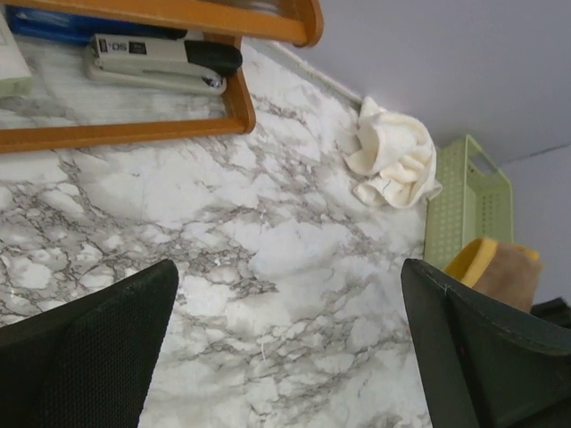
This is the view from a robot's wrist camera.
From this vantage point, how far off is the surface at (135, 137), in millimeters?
I'd estimate 386 millimeters.

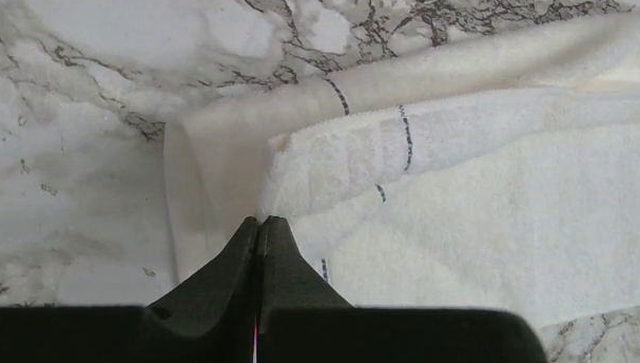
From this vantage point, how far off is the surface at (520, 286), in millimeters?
I'd estimate 292 millimeters.

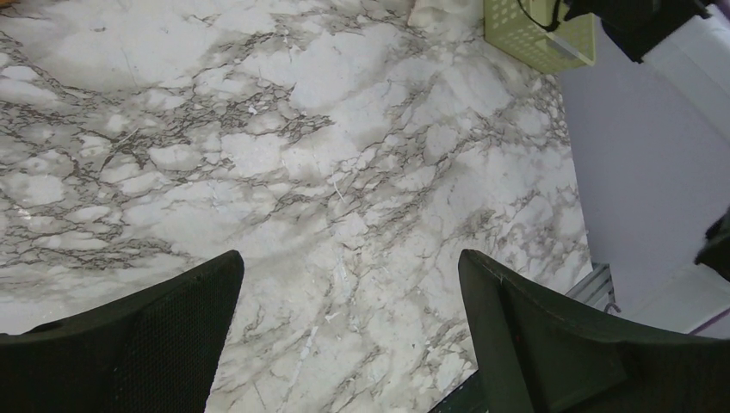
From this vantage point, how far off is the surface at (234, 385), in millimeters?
I'd estimate 332 millimeters.

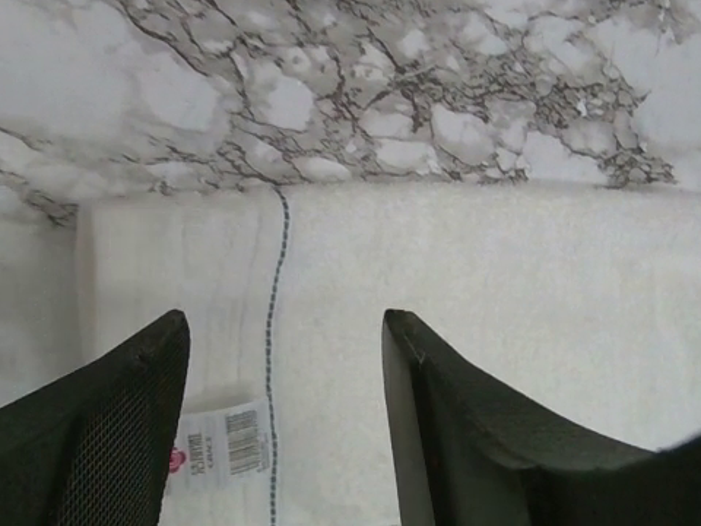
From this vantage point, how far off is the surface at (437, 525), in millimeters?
I'd estimate 86 millimeters.

